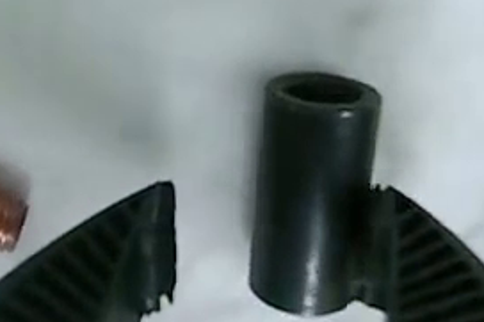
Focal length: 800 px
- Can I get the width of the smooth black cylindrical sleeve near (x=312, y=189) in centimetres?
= 1.7
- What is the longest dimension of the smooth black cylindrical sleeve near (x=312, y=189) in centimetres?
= 3.7
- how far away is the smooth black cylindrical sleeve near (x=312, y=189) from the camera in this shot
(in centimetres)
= 11.4
